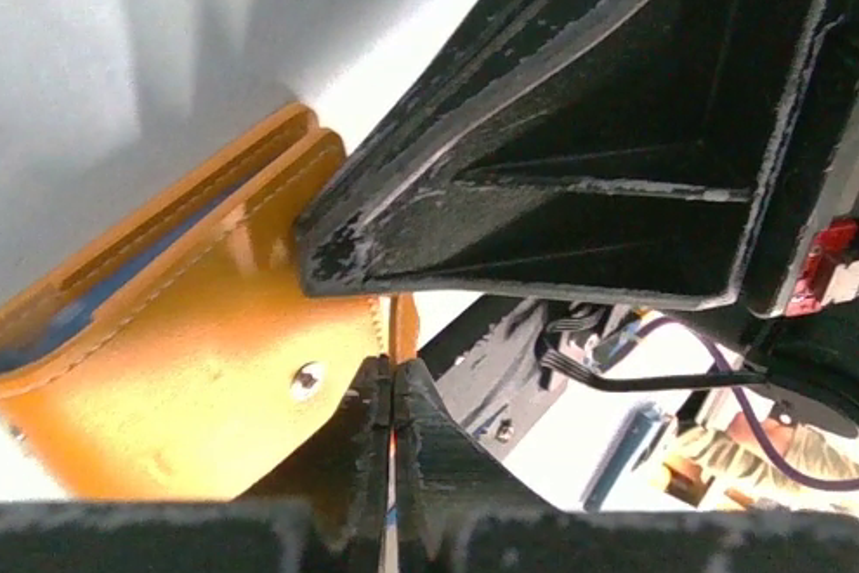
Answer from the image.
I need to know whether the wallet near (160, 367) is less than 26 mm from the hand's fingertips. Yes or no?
no
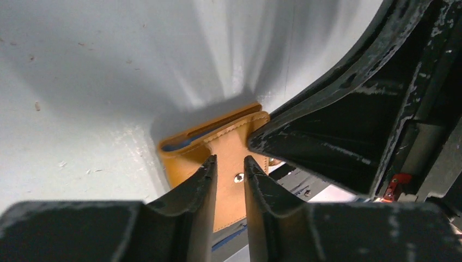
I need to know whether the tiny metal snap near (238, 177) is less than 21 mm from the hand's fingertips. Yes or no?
no
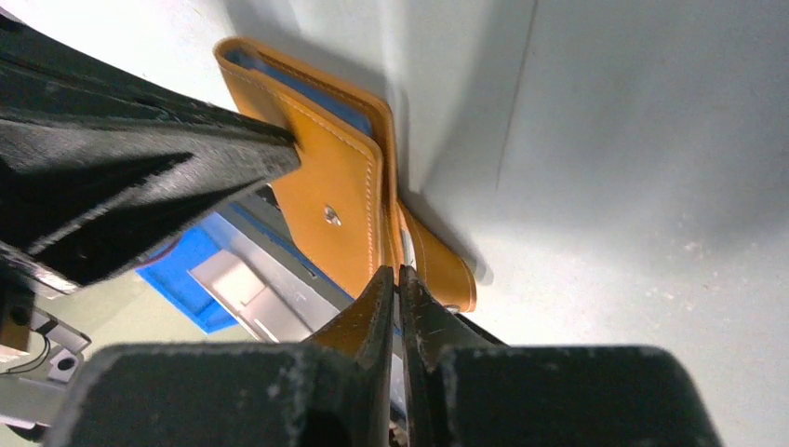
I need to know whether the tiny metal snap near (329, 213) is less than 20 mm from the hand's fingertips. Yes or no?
no
